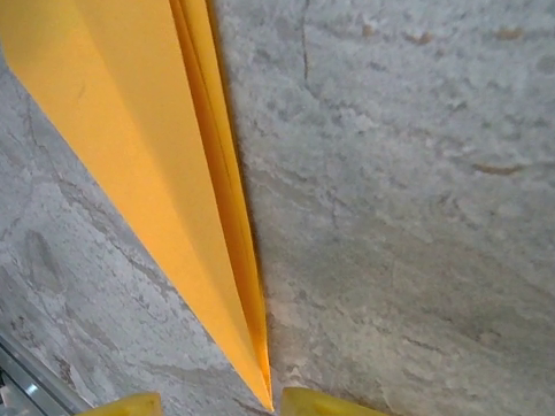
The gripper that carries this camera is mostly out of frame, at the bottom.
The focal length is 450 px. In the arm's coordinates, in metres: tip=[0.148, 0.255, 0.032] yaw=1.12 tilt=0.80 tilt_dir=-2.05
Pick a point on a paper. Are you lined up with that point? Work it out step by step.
Paper: at (109, 46)
Going straight down, the gripper lands at: (277, 369)
Error right in the image ≈ -0.053 m
Error up in the image ≈ 0.070 m
Image right, in the arm's axes = (cos(yaw), sin(yaw)) = (cos(1.12), sin(1.12)) = (0.436, 0.900)
Image up, in the arm's axes = (-sin(yaw), cos(yaw)) = (-0.900, 0.436)
Move = error right × image right + error up × image up = -0.053 × (0.436, 0.900) + 0.070 × (-0.900, 0.436) = (-0.086, -0.017) m
Target = tip + move = (0.148, 0.255) + (-0.086, -0.017) = (0.062, 0.238) m
Distance to move = √((-0.086)² + (-0.017)²) = 0.088 m
Lined up (within 0.02 m)? 0.088 ≥ 0.02, so no
